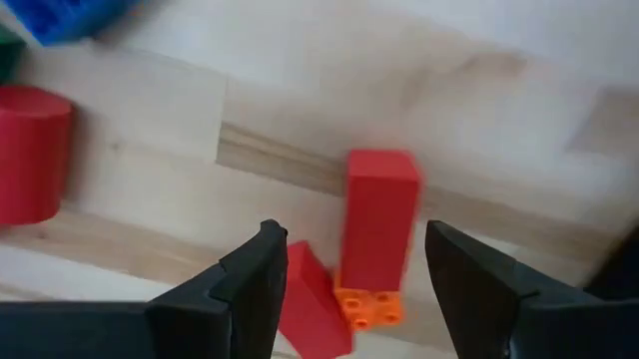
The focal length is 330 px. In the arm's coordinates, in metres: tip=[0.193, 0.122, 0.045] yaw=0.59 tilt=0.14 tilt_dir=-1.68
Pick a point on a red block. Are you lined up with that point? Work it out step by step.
Red block: at (384, 178)
Where the gripper would land: (357, 197)
Error right in the image ≈ 0.011 m
Error up in the image ≈ 0.009 m
Image right, in the arm's axes = (cos(yaw), sin(yaw)) = (cos(0.59), sin(0.59)) = (0.831, 0.556)
Image up, in the arm's axes = (-sin(yaw), cos(yaw)) = (-0.556, 0.831)
Move = error right × image right + error up × image up = 0.011 × (0.831, 0.556) + 0.009 × (-0.556, 0.831) = (0.004, 0.014) m
New position = tip + move = (0.193, 0.122) + (0.004, 0.014) = (0.197, 0.136) m
Length of the move = √(0.004² + 0.014²) = 0.015 m
Lined up (within 0.02 m)? 0.015 < 0.02, so yes
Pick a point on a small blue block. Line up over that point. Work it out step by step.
Small blue block: at (61, 20)
Where the gripper would land: (357, 197)
Error right in the image ≈ -0.109 m
Error up in the image ≈ 0.065 m
Image right, in the arm's axes = (cos(yaw), sin(yaw)) = (cos(0.59), sin(0.59)) = (0.831, 0.556)
Image up, in the arm's axes = (-sin(yaw), cos(yaw)) = (-0.556, 0.831)
Move = error right × image right + error up × image up = -0.109 × (0.831, 0.556) + 0.065 × (-0.556, 0.831) = (-0.127, -0.007) m
New position = tip + move = (0.193, 0.122) + (-0.127, -0.007) = (0.066, 0.115) m
Length of the move = √((-0.127)² + (-0.007)²) = 0.127 m
Lined up already (within 0.02 m)? 0.127 ≥ 0.02, so no
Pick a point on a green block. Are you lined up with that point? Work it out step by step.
Green block: at (12, 44)
Where the gripper would land: (357, 197)
Error right in the image ≈ -0.149 m
Error up in the image ≈ 0.055 m
Image right, in the arm's axes = (cos(yaw), sin(yaw)) = (cos(0.59), sin(0.59)) = (0.831, 0.556)
Image up, in the arm's axes = (-sin(yaw), cos(yaw)) = (-0.556, 0.831)
Move = error right × image right + error up × image up = -0.149 × (0.831, 0.556) + 0.055 × (-0.556, 0.831) = (-0.154, -0.037) m
New position = tip + move = (0.193, 0.122) + (-0.154, -0.037) = (0.039, 0.085) m
Length of the move = √((-0.154)² + (-0.037)²) = 0.158 m
Lined up (within 0.02 m)? 0.158 ≥ 0.02, so no
